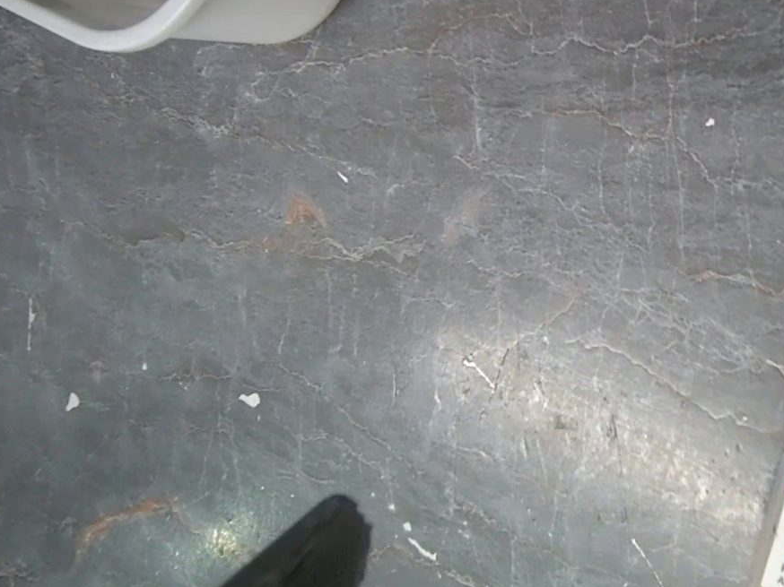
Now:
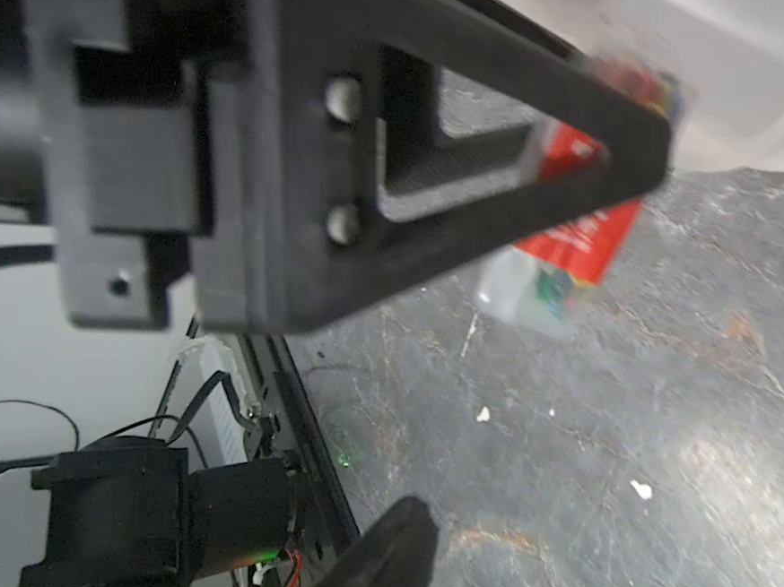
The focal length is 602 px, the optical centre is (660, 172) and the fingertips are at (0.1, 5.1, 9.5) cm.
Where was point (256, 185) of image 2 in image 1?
out of view
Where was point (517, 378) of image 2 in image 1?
[97, 348]
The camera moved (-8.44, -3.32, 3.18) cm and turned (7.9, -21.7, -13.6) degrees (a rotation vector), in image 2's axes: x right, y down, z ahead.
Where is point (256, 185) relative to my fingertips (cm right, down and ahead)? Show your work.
Match in image 1: out of view, so can't triangulate
Estimated depth ≈ 9.6 cm
Right of the camera = (x - centre x) * depth / focal length = (256 - 660) * 9.6 / 602 = -6.4 cm
Down from the camera = (y - centre y) * depth / focal length = (185 - 172) * 9.6 / 602 = 0.2 cm
From the fingertips = (right, down, depth) - fingertips = (-6.4, 0.2, 9.6) - (0.1, 5.1, 9.5) = (-6.5, -4.9, 0.1) cm
Between the fingers? no
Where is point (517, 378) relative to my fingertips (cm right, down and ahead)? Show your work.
Match in image 1: (97, 348)
Lens distortion: small
With the camera's turn undone = (97, 348) rotated by (-7.9, 21.7, 13.6) degrees = (386, 301)
Shift in x = 386 - 517 = -131 px
Pixels from centre = 386 - 660 = -274 px
Depth = (focal length * move right - pixels from centre * move ahead) / shift = (602 * (-8.44) - (-274) * 3.18) / (-131) = (-5080.88 - (-871.32)) / (-131) = -4209.56 / (-131) = 32.1 cm
Right of the camera ≈ -7.6 cm
Down from the camera ≈ 10.3 cm
From the fingertips = (right, down, depth) - fingertips = (-7.6, 10.3, 32.1) - (0.1, 5.1, 9.5) = (-7.7, 5.2, 22.6) cm
Between the fingers? no
